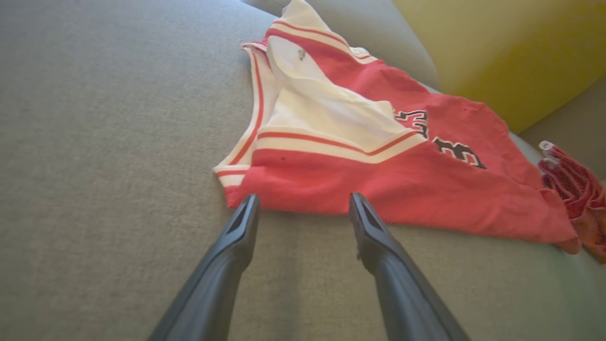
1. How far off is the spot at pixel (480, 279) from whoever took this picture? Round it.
8 inches.
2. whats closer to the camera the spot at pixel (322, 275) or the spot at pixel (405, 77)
The spot at pixel (322, 275).
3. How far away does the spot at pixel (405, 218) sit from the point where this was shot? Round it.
7 inches.
